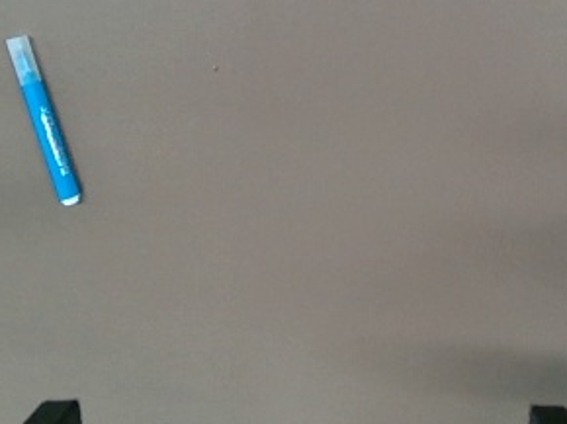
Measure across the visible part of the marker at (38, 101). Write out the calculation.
Actual size ≈ 13.2 cm
Opposite edges: (16, 38), (74, 204)
Size in pixels = √((74 − 16)² + (204 − 38)²) = 176 px
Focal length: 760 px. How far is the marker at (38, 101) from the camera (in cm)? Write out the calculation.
Distance from the camera = focal length × actual size / size in pixels = 760 × 13.2 / 176 = 57.0 cm
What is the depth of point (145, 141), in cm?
57.8
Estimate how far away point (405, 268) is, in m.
0.606
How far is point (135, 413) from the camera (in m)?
0.645
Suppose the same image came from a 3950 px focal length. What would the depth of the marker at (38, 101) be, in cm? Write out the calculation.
Distance from the camera = focal length × actual size / size in pixels = 3950 × 13.2 / 176 = 296.2 cm
